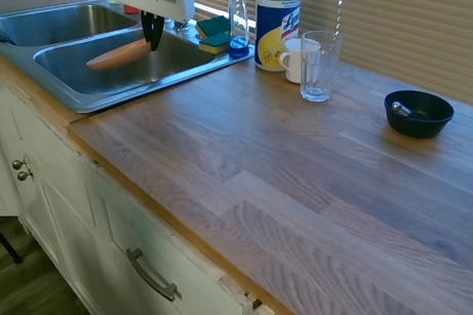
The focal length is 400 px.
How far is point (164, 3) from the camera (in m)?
0.88
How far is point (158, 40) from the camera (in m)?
0.96
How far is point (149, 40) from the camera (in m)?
0.96
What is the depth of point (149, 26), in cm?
93.6
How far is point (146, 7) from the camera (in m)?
0.91
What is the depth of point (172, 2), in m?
0.87
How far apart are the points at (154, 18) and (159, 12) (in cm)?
2.9
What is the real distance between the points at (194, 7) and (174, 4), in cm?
4.4
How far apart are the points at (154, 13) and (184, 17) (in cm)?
8.5
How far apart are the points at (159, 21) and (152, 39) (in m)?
0.05
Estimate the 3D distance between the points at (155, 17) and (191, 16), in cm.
9.1
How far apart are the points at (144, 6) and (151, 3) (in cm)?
2.3
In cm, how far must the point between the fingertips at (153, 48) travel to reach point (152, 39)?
3.1
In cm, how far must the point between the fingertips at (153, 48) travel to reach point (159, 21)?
8.2
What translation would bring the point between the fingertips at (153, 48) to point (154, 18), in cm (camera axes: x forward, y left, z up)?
-5.9, -1.6, 5.6
